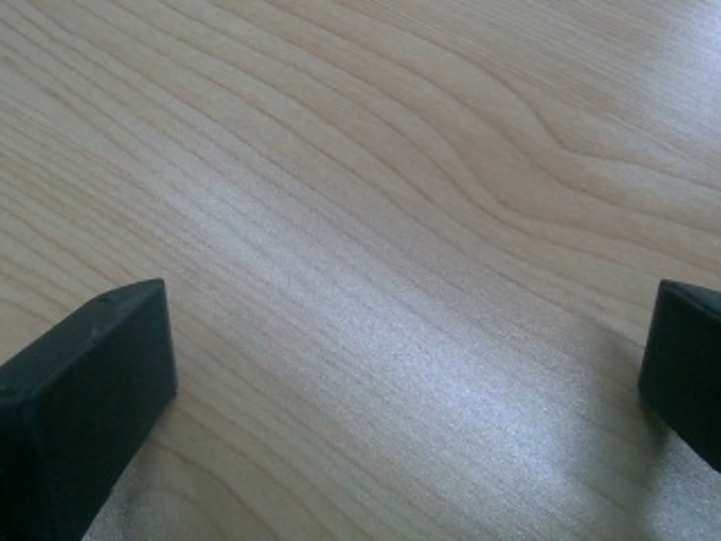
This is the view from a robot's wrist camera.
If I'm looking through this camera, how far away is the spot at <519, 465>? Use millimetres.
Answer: 92 mm
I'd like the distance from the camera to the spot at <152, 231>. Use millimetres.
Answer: 114 mm
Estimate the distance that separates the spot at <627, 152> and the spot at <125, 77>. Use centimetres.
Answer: 13.7 cm
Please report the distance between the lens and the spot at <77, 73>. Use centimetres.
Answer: 13.8 cm
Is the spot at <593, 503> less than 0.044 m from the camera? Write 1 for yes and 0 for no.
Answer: 0
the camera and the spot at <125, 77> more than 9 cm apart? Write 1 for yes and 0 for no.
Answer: 1
